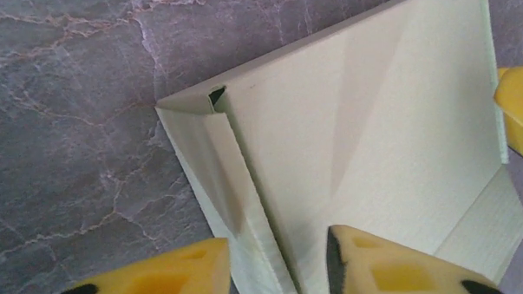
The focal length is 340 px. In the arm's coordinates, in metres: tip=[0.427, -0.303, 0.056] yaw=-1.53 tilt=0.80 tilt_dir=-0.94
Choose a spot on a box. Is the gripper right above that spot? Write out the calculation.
Box: pixel (382, 134)
Going straight down, the gripper lands at: (277, 244)
Error right in the picture ≈ 0.042 m
Error up in the picture ≈ 0.027 m
Picture right, in the arm's axes = (cos(yaw), sin(yaw)) = (cos(-1.53), sin(-1.53)) = (0.041, -0.999)
Picture up, in the arm's axes = (-sin(yaw), cos(yaw)) = (0.999, 0.041)
Move = error right * picture right + error up * picture up = 0.042 * (0.041, -0.999) + 0.027 * (0.999, 0.041) = (0.029, -0.041) m
Target = tip + move = (0.427, -0.303) + (0.029, -0.041) = (0.456, -0.344) m
Length of the move = sqrt(0.029^2 + (-0.041)^2) = 0.050 m
Lined up (within 0.02 m)? 0.050 >= 0.02, so no
